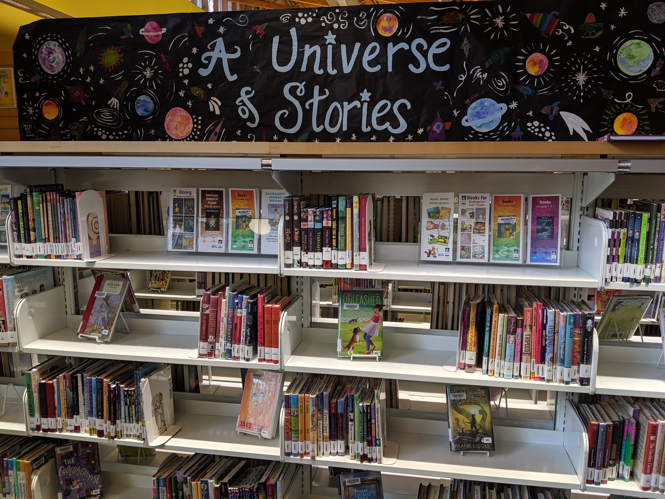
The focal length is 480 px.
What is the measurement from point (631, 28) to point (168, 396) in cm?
286

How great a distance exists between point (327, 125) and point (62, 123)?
4.99 feet

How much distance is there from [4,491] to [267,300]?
1.88 m

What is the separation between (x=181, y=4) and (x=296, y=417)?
15.4 feet

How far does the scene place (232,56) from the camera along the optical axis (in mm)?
2488

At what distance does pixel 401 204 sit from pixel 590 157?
0.85 meters

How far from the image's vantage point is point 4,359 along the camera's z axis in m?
2.96

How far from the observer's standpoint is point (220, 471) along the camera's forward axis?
2.50 m

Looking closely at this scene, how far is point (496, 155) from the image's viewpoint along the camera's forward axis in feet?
6.63

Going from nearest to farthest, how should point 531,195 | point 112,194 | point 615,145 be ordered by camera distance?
1. point 615,145
2. point 531,195
3. point 112,194

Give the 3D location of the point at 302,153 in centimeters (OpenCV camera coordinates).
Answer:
(-13, -40, 204)

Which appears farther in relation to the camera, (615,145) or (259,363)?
(259,363)

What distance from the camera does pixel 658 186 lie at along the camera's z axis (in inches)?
86.4

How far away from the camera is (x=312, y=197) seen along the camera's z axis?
2525mm

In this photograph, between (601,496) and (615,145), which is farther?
(601,496)

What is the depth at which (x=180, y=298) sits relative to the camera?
2.70 meters

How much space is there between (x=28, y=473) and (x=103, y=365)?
71 centimetres

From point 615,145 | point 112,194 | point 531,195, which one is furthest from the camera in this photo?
point 112,194

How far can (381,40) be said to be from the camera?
2.34m

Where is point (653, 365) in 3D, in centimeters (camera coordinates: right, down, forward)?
(150, 54, 225)

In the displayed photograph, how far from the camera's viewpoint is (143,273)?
2.68m

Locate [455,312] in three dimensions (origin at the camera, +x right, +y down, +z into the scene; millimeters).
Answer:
(624, 319, 2443)

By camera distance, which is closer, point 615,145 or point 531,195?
point 615,145
